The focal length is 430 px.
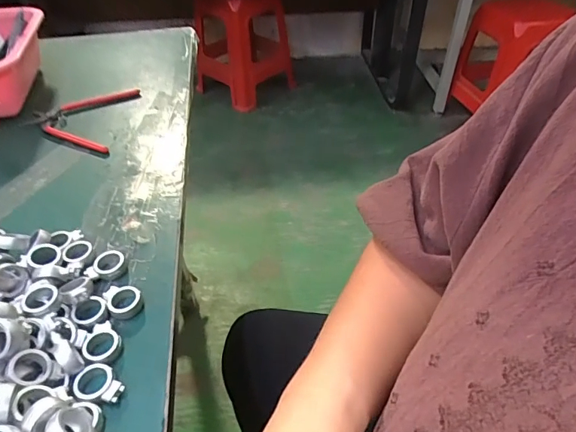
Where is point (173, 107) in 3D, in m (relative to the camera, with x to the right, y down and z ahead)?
(-0.151, -0.144, 0.571)

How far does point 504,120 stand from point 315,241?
3.782 ft

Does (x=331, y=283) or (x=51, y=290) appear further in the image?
(x=331, y=283)

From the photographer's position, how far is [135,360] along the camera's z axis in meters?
0.318

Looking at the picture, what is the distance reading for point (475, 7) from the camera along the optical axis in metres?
2.120

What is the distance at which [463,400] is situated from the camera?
0.181 meters

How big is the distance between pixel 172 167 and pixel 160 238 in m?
0.107

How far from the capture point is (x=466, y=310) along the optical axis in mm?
198

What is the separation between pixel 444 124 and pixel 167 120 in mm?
1766

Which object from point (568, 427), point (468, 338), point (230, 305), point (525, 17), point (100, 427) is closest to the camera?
point (568, 427)

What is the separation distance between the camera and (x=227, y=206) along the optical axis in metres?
1.474

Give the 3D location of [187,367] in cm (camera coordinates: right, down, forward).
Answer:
(-25.1, 37.8, 107.6)

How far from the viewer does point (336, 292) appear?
4.178ft

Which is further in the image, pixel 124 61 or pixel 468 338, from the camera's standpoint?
pixel 124 61

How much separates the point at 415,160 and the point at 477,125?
10.4cm

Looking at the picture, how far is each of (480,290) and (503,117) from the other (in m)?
0.101

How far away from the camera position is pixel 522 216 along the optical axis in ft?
0.633

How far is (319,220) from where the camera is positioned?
4.746ft

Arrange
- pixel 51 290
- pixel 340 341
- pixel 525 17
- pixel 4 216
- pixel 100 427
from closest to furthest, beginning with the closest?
pixel 340 341 < pixel 100 427 < pixel 51 290 < pixel 4 216 < pixel 525 17

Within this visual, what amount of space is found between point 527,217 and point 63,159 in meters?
0.479

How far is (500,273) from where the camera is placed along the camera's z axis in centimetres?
18.8

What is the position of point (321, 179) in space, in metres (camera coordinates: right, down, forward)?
(0.131, -0.140, 1.648)
